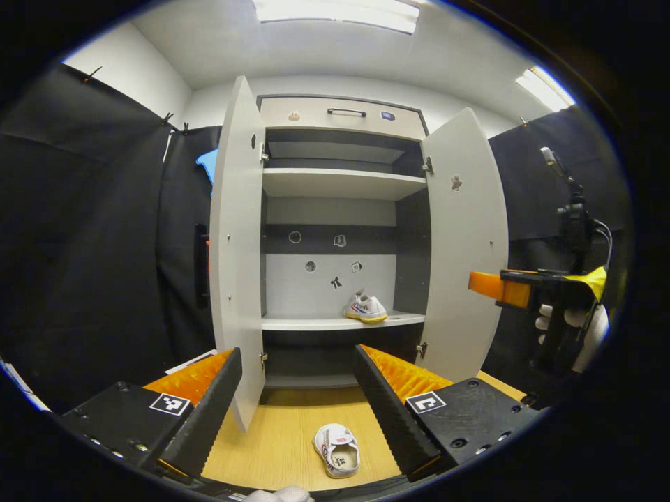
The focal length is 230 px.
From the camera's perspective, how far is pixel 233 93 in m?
0.24

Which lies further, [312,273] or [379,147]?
[312,273]

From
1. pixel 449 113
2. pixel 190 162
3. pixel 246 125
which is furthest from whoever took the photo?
pixel 449 113

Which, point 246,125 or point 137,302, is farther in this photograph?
point 137,302

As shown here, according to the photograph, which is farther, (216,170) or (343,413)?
(343,413)

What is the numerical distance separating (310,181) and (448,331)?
55.3 centimetres

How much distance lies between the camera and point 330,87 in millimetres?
1428

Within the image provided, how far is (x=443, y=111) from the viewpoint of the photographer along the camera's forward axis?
5.392 ft

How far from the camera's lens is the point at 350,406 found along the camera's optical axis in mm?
507

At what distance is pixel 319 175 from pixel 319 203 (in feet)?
0.79

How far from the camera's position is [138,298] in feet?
2.09

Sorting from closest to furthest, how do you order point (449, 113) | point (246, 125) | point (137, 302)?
point (246, 125), point (137, 302), point (449, 113)

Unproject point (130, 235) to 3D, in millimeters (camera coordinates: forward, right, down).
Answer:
(616, -816, -78)

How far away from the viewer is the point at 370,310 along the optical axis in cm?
52.7

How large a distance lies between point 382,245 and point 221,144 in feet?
2.20

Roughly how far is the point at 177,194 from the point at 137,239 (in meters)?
0.33

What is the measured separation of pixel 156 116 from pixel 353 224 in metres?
1.14

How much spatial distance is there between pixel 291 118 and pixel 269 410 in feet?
3.04

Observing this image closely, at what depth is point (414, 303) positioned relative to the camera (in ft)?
2.12

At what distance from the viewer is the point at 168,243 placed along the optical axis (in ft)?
2.69

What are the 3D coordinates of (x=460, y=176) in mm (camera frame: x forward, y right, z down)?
(409, 280, -183)

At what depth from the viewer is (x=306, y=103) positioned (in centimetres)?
49.7

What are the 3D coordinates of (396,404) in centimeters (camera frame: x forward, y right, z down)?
(7.4, 3.0, 7.6)
